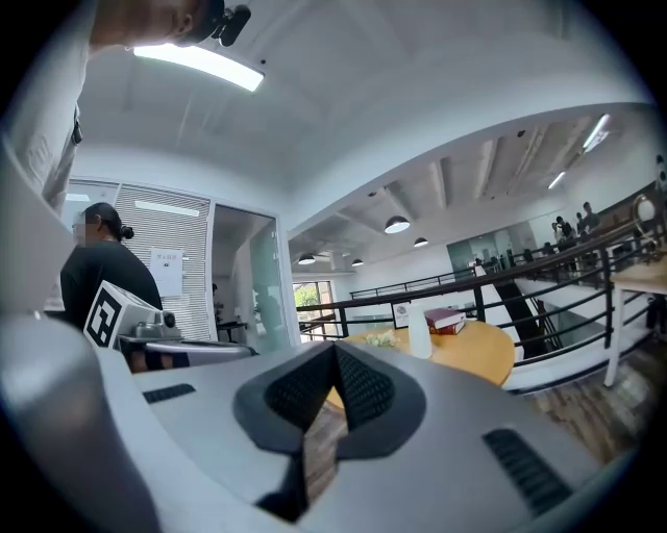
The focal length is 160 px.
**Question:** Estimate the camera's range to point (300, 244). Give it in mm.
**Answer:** Approximately 5606 millimeters.

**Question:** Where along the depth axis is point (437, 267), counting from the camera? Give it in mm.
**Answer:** Roughly 5316 millimeters from the viewpoint.

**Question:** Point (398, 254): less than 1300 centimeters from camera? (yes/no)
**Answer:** Yes

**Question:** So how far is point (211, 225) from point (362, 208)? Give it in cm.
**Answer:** Somewhere around 412.0 centimeters.

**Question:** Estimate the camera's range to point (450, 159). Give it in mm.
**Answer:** Looks like 2816 millimeters.

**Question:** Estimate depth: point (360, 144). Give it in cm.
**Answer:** 159.3 centimeters or so.

